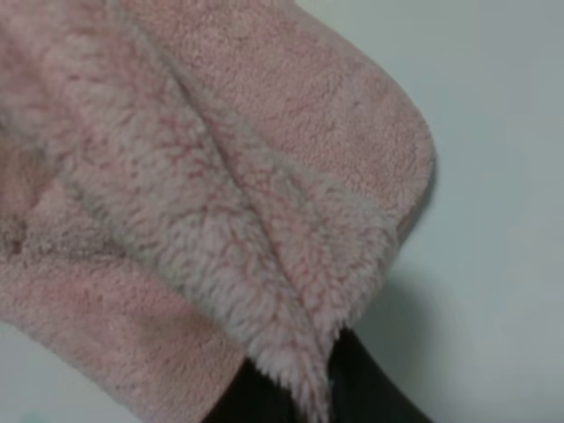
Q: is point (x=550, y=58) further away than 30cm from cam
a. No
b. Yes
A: a. No
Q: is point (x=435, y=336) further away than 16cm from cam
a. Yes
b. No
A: a. Yes
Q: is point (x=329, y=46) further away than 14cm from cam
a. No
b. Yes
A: b. Yes
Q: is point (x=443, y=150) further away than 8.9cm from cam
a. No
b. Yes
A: b. Yes
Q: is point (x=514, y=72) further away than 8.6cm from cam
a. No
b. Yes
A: b. Yes
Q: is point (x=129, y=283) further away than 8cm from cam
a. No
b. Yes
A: b. Yes
